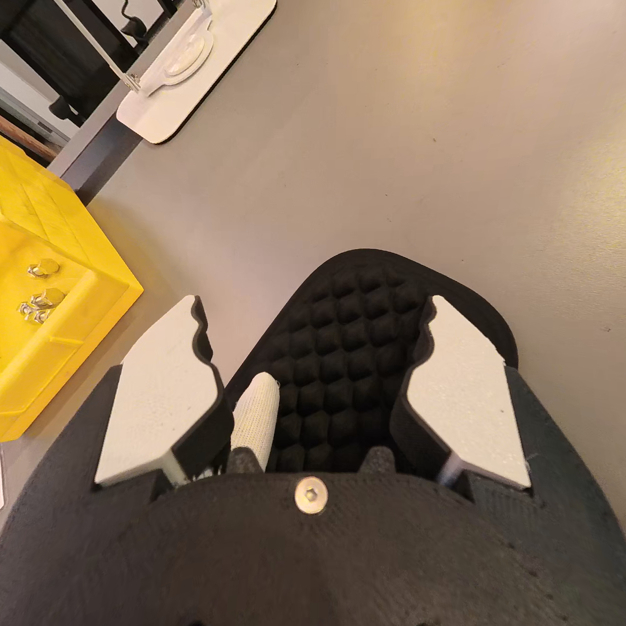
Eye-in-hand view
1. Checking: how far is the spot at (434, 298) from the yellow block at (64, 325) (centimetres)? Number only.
27.5
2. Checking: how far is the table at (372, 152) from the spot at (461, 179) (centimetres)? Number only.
7.0
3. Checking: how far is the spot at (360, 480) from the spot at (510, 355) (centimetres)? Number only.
10.7
